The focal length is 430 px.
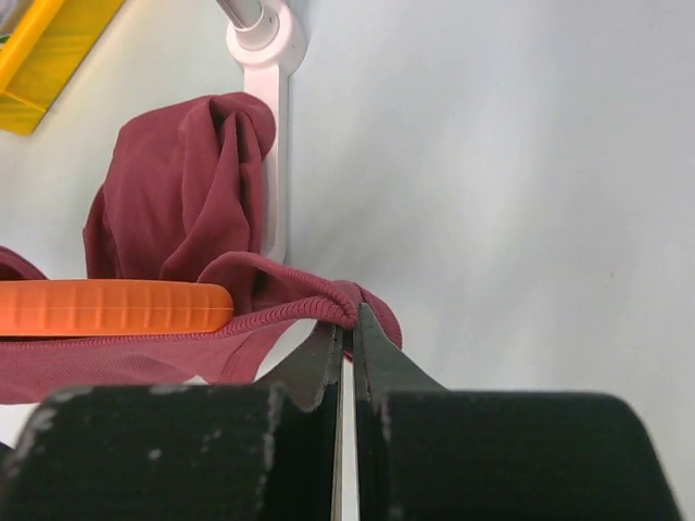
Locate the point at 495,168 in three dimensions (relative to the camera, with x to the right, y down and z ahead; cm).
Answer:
(9.8, -6.5, 28.9)

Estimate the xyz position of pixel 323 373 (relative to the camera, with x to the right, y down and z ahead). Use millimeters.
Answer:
(-6, 22, 86)

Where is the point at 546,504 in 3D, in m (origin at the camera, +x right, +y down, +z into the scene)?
(0.013, 0.017, 0.029)

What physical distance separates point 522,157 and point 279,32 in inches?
7.84

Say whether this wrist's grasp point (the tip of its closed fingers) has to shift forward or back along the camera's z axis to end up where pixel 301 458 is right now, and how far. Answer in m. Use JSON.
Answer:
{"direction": "back", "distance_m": 0.101}

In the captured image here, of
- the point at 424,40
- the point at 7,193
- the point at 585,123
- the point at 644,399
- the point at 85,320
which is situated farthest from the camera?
the point at 7,193

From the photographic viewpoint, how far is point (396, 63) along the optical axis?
0.316 metres

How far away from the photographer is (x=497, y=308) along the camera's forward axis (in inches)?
11.02

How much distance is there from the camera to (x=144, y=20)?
38.4 cm

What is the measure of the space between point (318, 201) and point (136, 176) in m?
0.142

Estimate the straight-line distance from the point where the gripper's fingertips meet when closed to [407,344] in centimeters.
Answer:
15.4

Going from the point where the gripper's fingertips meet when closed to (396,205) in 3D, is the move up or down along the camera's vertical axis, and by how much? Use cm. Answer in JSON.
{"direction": "up", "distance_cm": 5.8}

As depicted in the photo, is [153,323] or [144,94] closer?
[153,323]

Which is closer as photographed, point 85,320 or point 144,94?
point 85,320

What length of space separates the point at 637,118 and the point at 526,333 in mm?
156

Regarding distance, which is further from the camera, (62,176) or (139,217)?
(62,176)

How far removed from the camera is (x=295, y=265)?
1.048 feet

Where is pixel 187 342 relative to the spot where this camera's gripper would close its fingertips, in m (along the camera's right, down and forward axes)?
(-0.058, 0.012, 0.003)

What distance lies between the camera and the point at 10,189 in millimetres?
406

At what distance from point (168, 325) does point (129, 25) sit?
1.257 feet

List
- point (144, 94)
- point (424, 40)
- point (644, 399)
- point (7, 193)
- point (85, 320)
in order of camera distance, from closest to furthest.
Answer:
point (85, 320) < point (644, 399) < point (424, 40) < point (144, 94) < point (7, 193)

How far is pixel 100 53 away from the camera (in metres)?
0.394

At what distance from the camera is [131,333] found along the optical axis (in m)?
0.126

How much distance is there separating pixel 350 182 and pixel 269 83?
99 millimetres

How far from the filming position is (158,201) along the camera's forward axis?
12.39 inches

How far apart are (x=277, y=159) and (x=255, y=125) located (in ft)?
0.098

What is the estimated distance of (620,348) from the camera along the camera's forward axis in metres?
0.259
